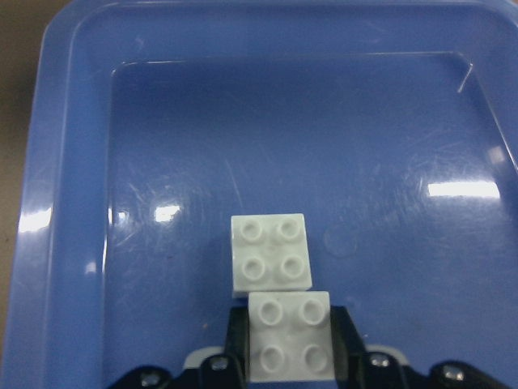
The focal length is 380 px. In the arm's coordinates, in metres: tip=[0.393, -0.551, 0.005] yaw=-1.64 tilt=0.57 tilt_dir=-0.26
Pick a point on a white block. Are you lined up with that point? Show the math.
White block: at (290, 324)
Going straight down, the gripper lands at: (288, 330)
Gap right in the image ≈ -0.002 m
Gap up in the image ≈ 0.000 m
Image right, in the arm's axes = (cos(yaw), sin(yaw)) = (cos(-1.64), sin(-1.64)) = (-0.069, -0.998)
Image up, in the arm's axes = (-sin(yaw), cos(yaw)) = (0.998, -0.069)
Move = gap right × image right + gap up × image up = -0.002 × (-0.069, -0.998) + 0.000 × (0.998, -0.069) = (0.000, 0.002) m
New position = tip + move = (0.393, -0.551) + (0.000, 0.002) = (0.393, -0.549) m
Distance to move = √(0.000² + 0.002²) = 0.002 m
Lined up (within 0.02 m)? 0.002 < 0.02, so yes
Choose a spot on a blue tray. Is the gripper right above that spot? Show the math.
Blue tray: at (362, 117)
Going straight down, the gripper lands at: (288, 330)
Gap right in the image ≈ 0.048 m
Gap up in the image ≈ 0.114 m
Image right, in the arm's axes = (cos(yaw), sin(yaw)) = (cos(-1.64), sin(-1.64)) = (-0.069, -0.998)
Image up, in the arm's axes = (-sin(yaw), cos(yaw)) = (0.998, -0.069)
Move = gap right × image right + gap up × image up = 0.048 × (-0.069, -0.998) + 0.114 × (0.998, -0.069) = (0.110, -0.056) m
New position = tip + move = (0.393, -0.551) + (0.110, -0.056) = (0.503, -0.607) m
Distance to move = √(0.110² + (-0.056)²) = 0.123 m
Lined up (within 0.02 m)? 0.123 ≥ 0.02, so no
